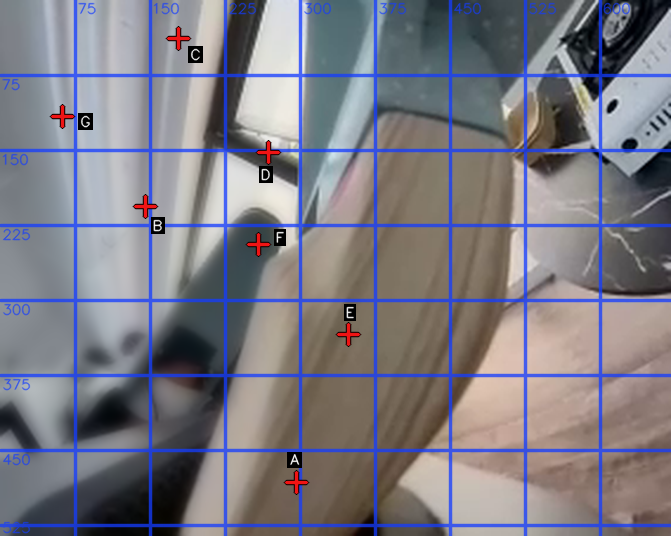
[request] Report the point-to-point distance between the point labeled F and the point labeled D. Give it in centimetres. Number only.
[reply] 191.4
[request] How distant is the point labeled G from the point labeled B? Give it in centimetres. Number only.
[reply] 113.8
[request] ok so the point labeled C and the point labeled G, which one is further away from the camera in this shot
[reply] point labeled C
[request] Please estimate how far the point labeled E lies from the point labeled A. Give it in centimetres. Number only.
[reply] 2.6
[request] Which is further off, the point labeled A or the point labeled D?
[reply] point labeled D
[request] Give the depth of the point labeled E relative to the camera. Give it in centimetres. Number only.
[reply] 5.4
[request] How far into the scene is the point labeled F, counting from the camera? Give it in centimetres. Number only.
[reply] 15.4
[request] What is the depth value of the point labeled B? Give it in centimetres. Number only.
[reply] 208.5
